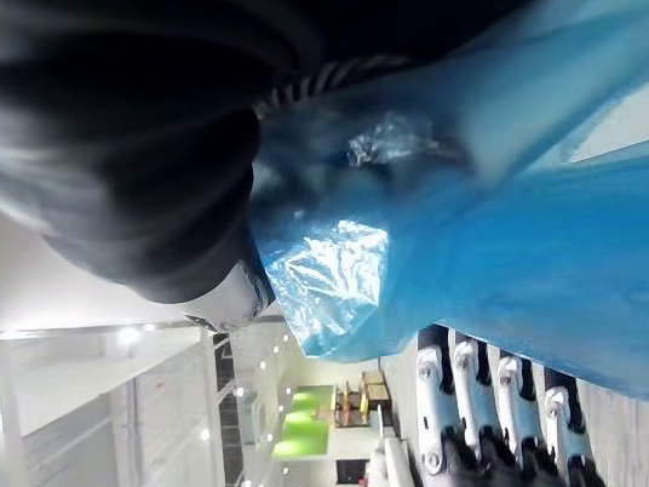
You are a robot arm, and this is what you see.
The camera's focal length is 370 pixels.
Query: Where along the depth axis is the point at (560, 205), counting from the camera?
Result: I'd say 109 mm.
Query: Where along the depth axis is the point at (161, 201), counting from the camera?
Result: I'd say 61 mm.
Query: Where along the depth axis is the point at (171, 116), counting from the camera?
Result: I'd say 64 mm.
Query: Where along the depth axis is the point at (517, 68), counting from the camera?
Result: I'd say 79 mm.
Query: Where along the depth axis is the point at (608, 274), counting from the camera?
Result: I'd say 106 mm.
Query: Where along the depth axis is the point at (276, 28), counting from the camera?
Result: I'd say 58 mm.
